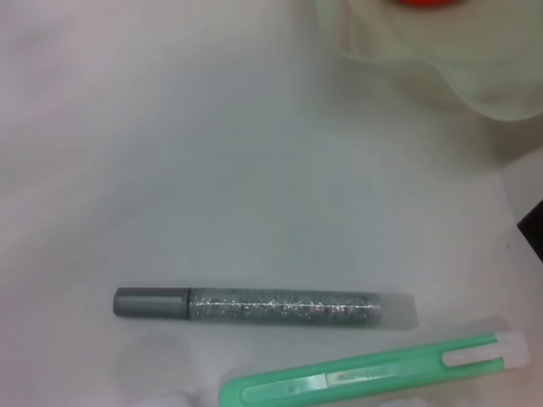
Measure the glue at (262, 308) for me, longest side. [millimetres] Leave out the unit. 132
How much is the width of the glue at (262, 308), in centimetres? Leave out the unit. 1.5
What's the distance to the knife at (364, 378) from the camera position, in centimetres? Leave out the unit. 21.0
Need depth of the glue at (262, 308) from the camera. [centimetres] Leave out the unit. 22.1
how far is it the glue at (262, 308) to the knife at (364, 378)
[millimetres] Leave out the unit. 50
